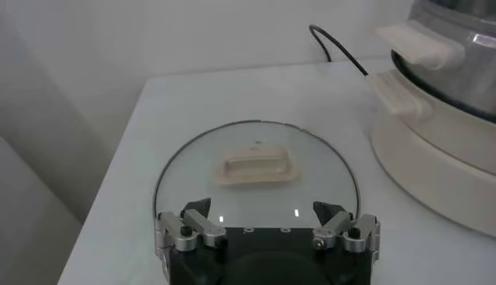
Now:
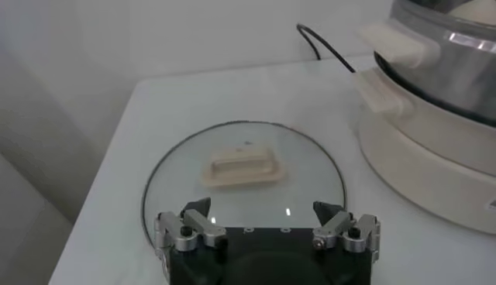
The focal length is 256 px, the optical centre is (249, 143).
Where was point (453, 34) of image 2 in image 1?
[477, 35]
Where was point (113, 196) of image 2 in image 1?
[125, 192]
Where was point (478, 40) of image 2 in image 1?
out of view
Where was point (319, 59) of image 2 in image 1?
[330, 61]
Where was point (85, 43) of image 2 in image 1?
[99, 40]
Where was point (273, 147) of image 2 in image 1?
[285, 147]
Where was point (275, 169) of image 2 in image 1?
[288, 169]
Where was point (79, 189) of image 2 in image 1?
[86, 185]
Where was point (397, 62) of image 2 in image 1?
[419, 63]
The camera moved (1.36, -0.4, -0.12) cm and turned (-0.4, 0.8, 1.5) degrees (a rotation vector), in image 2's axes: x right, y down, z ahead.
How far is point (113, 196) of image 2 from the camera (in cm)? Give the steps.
Same point in image 1: (125, 192)
Lens distortion: small
Without the rotation = (125, 192) rotated by (0.4, -0.8, -1.5) degrees = (122, 194)
Shift in x = 122 - 113 = 9 px, too small to triangulate
Estimated depth ≈ 36.6 cm
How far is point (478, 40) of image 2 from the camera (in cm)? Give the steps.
Same point in image 1: out of view, so can't triangulate
Estimated depth ≈ 21.5 cm
